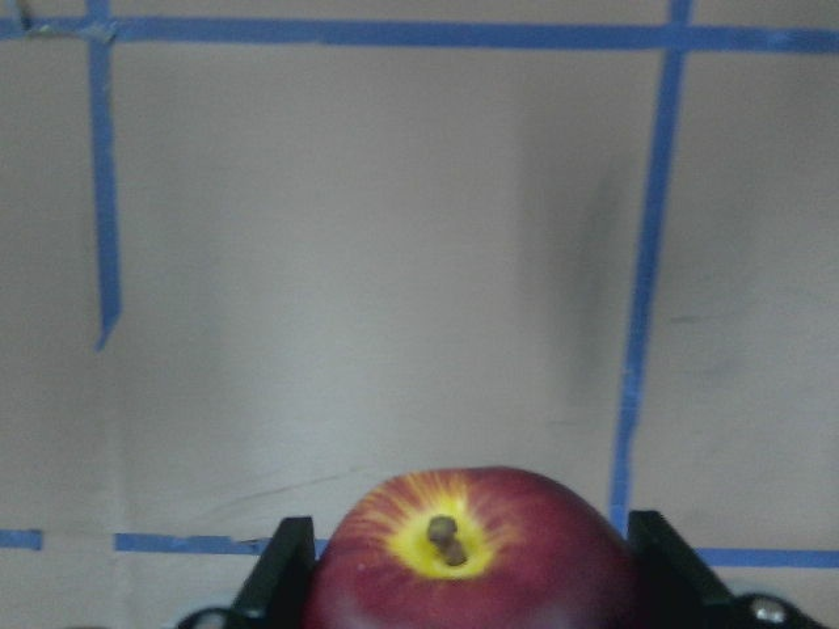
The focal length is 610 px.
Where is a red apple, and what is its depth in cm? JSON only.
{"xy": [481, 547], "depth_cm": 13.7}
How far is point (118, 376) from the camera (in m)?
0.32
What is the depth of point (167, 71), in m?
0.28
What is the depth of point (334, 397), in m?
0.32
